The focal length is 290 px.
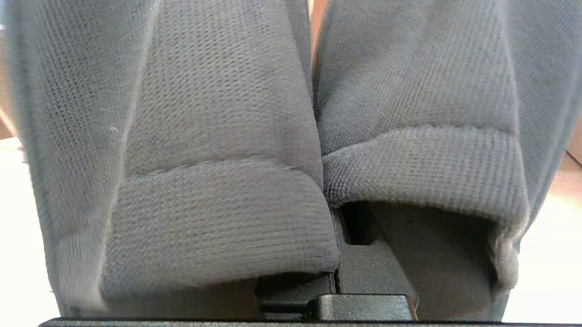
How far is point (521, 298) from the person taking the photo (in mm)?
770

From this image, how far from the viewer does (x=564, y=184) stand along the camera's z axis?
1055 millimetres

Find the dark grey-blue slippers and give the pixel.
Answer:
[218, 136]

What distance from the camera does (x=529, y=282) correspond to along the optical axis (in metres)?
0.808
